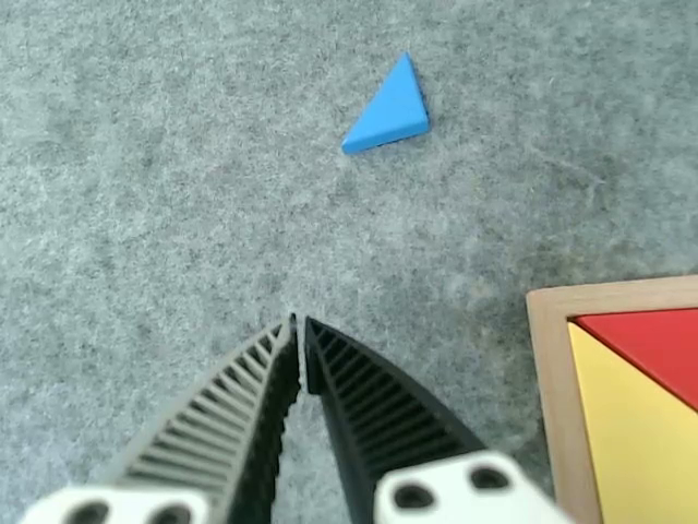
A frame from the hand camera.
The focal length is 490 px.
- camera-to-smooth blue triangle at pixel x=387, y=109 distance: 185 millimeters.
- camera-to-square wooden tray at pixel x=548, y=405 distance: 150 millimeters.
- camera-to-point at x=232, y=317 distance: 180 millimeters.
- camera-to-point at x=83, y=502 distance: 70 millimeters.
